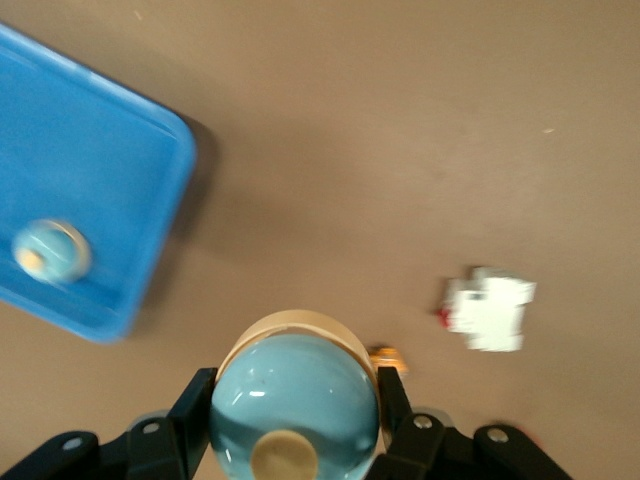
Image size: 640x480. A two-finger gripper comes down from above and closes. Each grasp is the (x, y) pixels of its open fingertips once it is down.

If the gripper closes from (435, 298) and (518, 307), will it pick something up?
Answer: Yes

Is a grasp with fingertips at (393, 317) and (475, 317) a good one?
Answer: No

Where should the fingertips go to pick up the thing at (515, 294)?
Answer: [[463, 340], [491, 262]]

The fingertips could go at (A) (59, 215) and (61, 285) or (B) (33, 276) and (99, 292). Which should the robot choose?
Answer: A

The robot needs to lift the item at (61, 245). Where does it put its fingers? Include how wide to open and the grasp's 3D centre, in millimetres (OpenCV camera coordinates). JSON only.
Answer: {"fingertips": [[55, 217], [60, 283]], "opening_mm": 75, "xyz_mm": [-285, 10, 414]}

